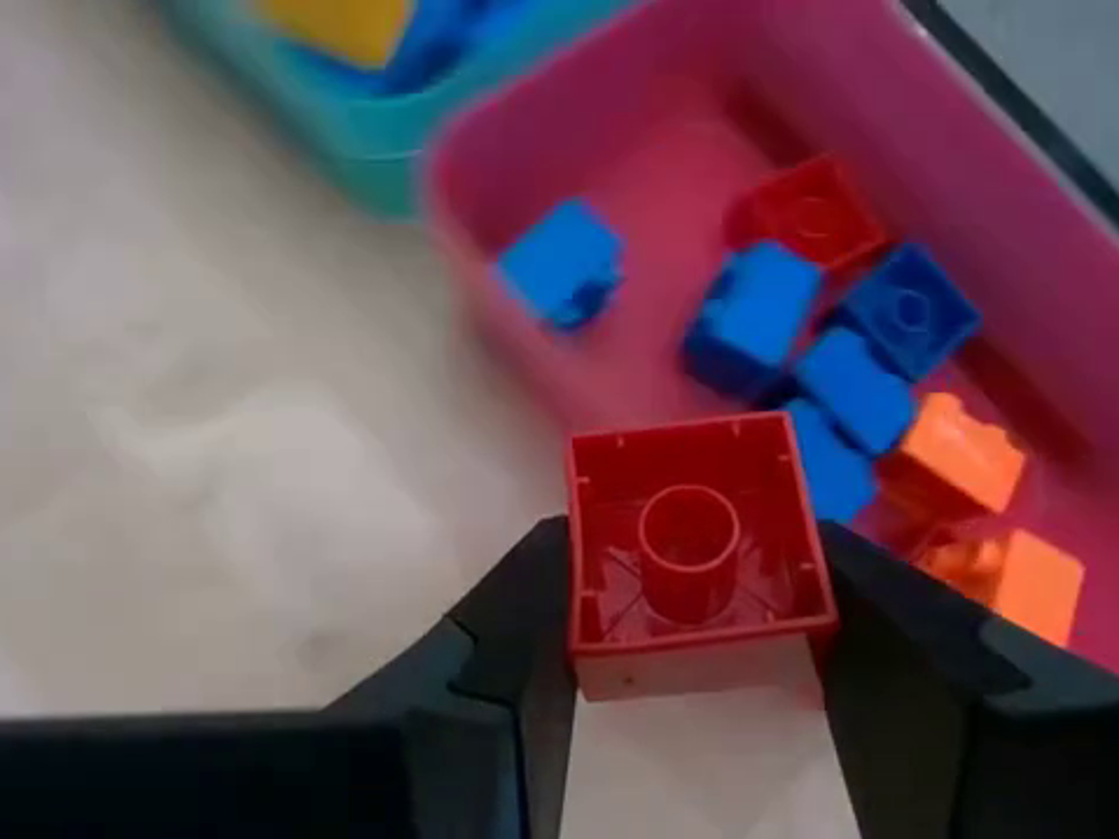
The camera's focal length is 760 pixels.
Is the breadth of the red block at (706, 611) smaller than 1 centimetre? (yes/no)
no
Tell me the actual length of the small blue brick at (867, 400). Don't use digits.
three centimetres
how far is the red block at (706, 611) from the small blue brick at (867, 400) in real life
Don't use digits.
twelve centimetres
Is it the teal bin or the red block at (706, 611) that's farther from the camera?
the teal bin
